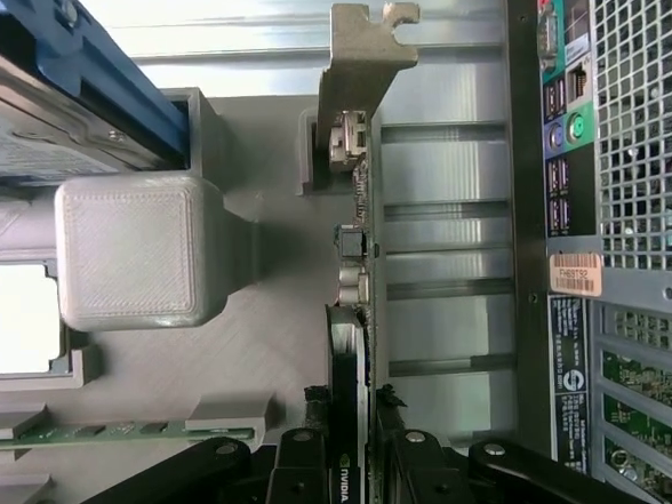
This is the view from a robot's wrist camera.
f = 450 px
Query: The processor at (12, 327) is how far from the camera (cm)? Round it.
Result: 20 cm
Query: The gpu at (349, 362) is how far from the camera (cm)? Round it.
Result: 14 cm
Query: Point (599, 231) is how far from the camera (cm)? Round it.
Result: 18 cm
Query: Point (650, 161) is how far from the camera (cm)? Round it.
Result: 15 cm
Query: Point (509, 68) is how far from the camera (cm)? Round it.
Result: 22 cm
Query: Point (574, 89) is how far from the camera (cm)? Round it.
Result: 19 cm
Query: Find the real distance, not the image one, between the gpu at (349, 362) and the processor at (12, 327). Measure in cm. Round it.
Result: 16 cm
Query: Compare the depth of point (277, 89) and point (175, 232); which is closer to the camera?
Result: point (175, 232)
